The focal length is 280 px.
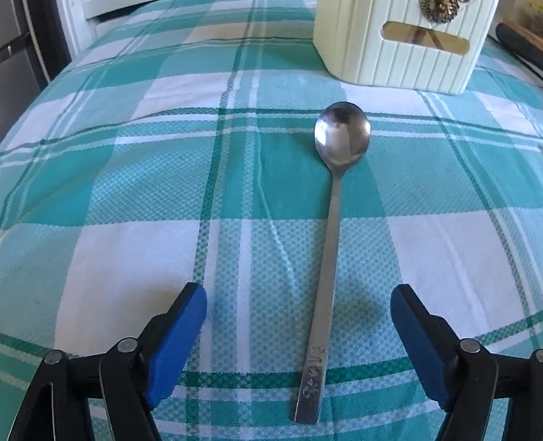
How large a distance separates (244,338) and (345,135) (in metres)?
0.126

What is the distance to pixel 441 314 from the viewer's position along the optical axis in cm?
11.3

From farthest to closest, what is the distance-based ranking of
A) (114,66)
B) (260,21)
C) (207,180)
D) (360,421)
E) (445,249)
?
(260,21)
(114,66)
(207,180)
(445,249)
(360,421)

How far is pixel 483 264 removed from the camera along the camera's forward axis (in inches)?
4.95

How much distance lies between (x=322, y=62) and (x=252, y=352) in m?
0.264

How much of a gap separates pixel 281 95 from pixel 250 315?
170mm

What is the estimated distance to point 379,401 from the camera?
9.3cm

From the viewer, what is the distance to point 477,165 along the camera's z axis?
0.561ft

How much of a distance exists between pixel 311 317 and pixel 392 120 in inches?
6.38

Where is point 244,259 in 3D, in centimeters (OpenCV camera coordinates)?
(-1.3, 1.8, 13.3)

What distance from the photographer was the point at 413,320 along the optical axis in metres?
0.084

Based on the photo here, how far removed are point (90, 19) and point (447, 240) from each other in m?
0.851

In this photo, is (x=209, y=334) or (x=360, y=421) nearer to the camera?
(x=360, y=421)

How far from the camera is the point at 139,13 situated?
0.439 meters

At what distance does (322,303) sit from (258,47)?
0.908 ft

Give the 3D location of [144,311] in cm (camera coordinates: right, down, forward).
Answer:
(-5.9, 4.2, 11.7)

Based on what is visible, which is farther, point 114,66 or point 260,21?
point 260,21

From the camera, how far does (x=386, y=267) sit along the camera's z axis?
0.129m

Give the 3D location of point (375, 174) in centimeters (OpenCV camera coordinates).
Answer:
(6.3, -2.8, 16.4)

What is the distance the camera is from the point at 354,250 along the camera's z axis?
5.30 inches

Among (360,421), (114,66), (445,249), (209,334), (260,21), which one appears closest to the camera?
(360,421)

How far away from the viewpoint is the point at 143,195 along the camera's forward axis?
0.155 meters

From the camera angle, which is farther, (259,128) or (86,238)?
(259,128)
